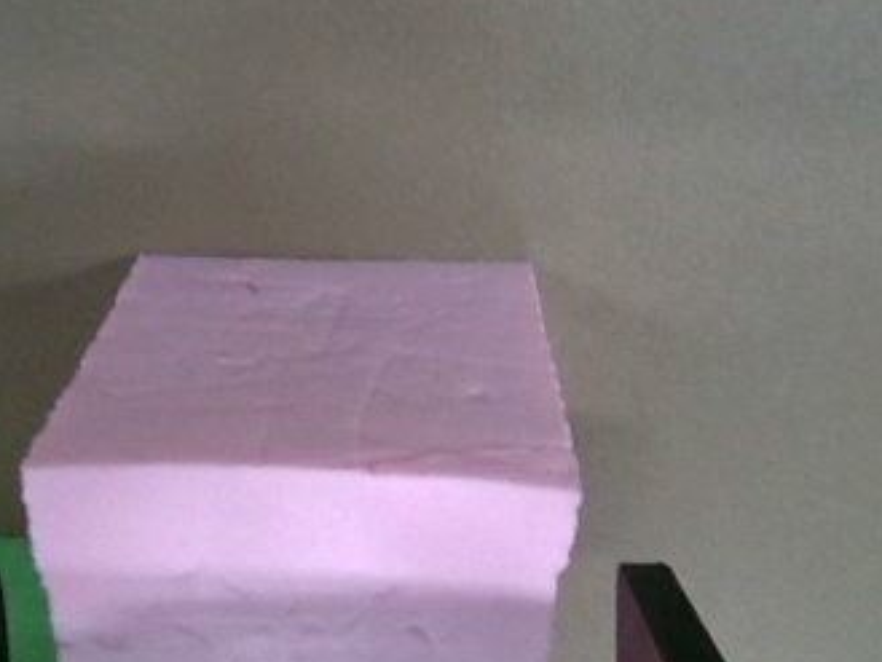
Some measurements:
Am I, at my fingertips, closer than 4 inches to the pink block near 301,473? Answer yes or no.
yes
